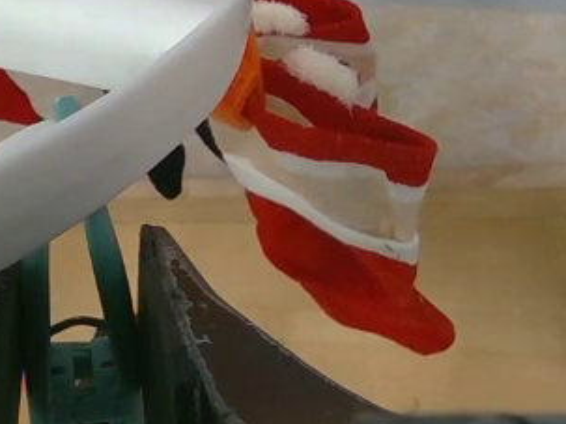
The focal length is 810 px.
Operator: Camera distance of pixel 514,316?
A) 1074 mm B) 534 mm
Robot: B) 534 mm
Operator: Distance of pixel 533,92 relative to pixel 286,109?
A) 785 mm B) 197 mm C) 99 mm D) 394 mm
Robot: D) 394 mm
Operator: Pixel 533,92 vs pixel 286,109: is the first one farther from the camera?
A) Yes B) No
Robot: A) Yes
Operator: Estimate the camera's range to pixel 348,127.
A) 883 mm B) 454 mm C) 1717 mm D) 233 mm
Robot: D) 233 mm
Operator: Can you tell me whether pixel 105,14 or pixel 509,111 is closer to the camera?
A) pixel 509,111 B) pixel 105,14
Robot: B) pixel 105,14
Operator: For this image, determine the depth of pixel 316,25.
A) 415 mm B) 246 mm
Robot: B) 246 mm
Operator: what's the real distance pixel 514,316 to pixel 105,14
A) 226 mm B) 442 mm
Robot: B) 442 mm
